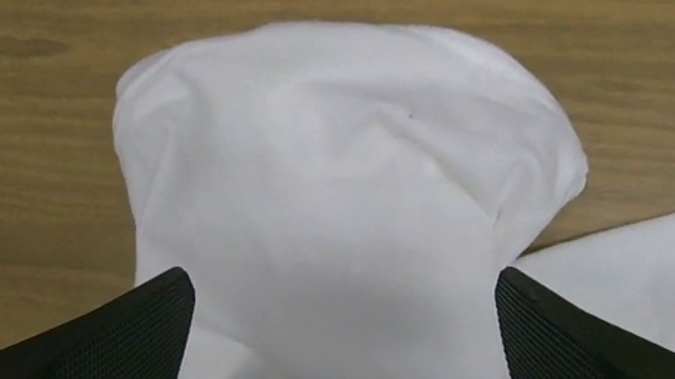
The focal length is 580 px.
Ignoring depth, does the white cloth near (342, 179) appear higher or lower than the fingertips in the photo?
Higher.
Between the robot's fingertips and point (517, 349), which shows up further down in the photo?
Point (517, 349).
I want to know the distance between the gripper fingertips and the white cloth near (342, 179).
7.4 cm.
